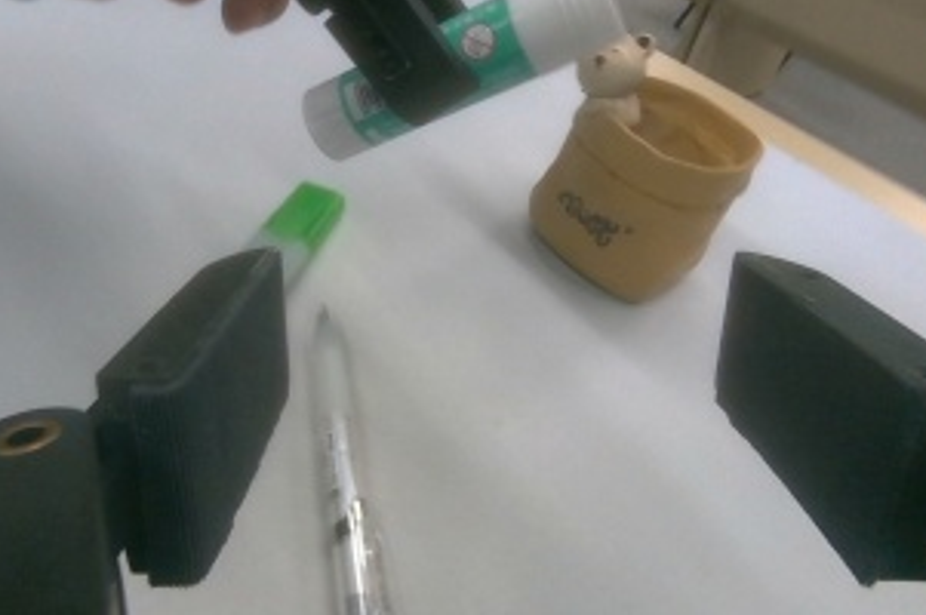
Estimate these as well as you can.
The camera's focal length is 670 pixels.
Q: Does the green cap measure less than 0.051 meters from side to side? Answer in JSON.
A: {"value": true}
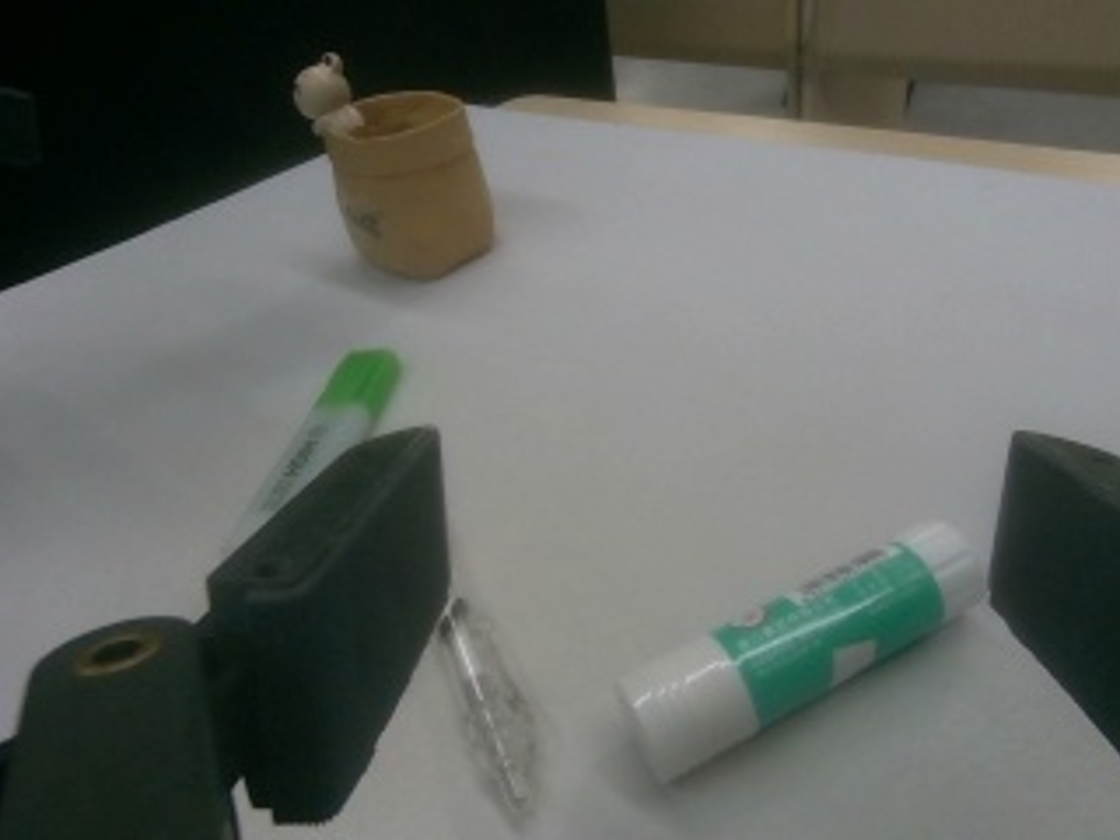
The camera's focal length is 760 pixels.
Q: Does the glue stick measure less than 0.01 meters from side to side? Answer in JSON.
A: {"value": false}
